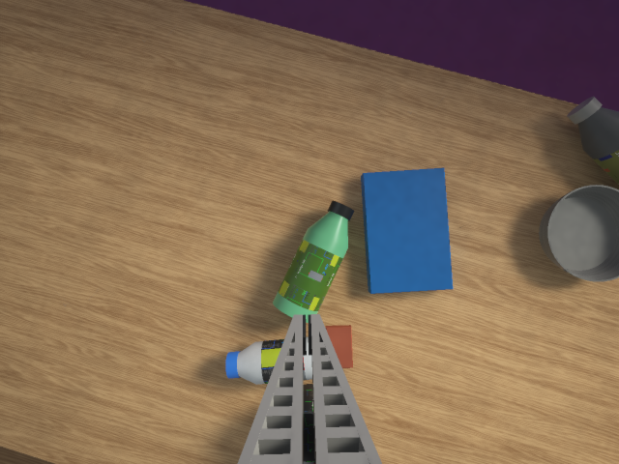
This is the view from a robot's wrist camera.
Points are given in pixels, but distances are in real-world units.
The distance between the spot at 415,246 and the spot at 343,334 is 6 in.
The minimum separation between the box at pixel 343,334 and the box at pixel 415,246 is 2 in.
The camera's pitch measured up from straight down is 2°.
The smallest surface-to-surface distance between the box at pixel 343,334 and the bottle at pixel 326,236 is 1 in.
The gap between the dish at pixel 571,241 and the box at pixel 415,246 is 4 in.
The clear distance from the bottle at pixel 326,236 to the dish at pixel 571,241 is 9 in.
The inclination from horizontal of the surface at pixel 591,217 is 0°.
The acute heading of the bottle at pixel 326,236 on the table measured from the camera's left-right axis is 65°.
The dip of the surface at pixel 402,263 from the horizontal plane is 0°.
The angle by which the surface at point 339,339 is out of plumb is 90°.
